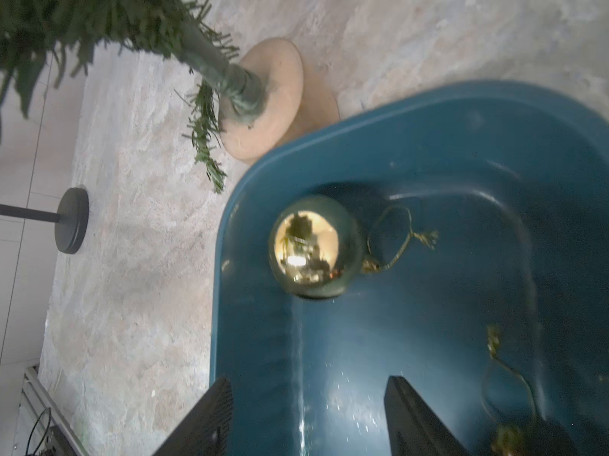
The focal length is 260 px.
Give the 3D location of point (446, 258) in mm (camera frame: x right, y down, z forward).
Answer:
(80, 17, 141)

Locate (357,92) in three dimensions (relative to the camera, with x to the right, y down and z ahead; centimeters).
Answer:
(3.9, -9.1, 19.0)

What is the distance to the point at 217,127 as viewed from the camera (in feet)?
0.63

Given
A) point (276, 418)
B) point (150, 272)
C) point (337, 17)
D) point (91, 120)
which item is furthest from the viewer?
point (91, 120)

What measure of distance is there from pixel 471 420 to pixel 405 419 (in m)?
0.09

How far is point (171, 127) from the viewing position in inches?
13.40

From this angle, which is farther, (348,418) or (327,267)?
(348,418)

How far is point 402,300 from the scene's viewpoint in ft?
0.50

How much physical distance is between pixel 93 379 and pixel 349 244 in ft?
1.50

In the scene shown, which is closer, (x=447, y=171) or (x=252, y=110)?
(x=447, y=171)

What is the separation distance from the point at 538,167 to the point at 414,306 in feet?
0.28

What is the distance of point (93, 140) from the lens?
49.4 centimetres

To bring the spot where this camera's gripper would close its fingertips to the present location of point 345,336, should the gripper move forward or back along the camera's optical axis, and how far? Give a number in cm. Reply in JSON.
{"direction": "forward", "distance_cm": 7.5}

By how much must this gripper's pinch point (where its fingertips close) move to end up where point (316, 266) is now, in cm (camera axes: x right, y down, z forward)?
(0.5, -3.6, 4.3)

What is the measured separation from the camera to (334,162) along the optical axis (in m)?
0.14

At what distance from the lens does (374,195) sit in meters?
0.16

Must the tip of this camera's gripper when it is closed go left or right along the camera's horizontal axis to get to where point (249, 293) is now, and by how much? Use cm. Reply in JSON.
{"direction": "left", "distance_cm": 3.6}

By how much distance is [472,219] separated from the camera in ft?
0.45

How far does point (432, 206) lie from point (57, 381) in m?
0.65

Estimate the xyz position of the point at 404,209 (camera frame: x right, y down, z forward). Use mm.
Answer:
(61, -10, 156)

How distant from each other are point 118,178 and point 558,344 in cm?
52.1

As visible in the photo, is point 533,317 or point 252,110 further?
point 252,110

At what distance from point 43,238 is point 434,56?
0.76 metres

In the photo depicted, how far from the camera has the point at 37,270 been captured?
1.813 ft

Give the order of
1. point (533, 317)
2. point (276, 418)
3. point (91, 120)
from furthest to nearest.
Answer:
point (91, 120) > point (276, 418) > point (533, 317)

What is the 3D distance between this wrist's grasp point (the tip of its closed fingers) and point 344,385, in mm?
85

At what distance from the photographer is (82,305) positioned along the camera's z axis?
42.7 cm
